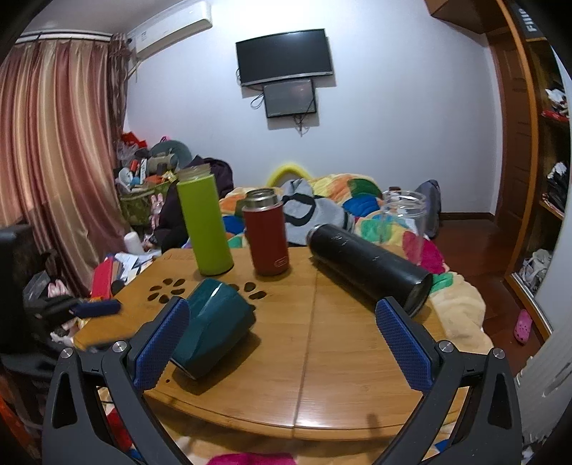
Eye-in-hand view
Let me know how far beyond the black flask at pixel (368, 265) the green bottle at pixel (204, 224) sits along the viewing direction.
about 8.4 centimetres
Would you say the red flask at pixel (266, 234) sits under 20 centimetres away from the camera?
no
From the viewpoint of this shot, is the surface at (269, 392) under 38 centimetres away?
yes
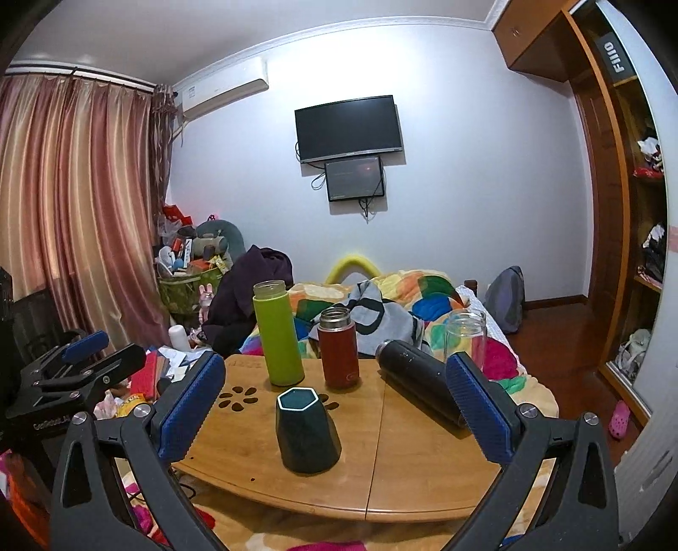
Would you say the black flask at pixel (418, 385) sits under 20 centimetres away from the camera?
no
From the viewpoint of this shot, is the surface at (370, 242) under 100 centimetres away?
no
